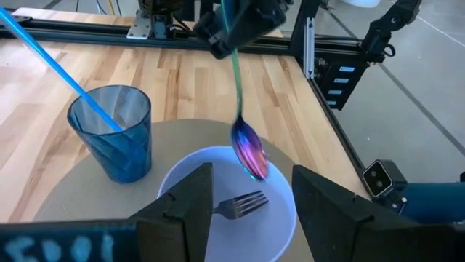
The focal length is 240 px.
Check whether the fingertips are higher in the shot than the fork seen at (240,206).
Yes.

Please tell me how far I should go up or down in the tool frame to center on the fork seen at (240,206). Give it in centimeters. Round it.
Shift 13 centimeters down.

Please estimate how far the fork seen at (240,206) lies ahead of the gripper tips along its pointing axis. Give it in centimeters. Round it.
It's 14 centimeters.

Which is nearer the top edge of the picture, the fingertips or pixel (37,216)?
The fingertips are nearer the top of the picture than pixel (37,216).

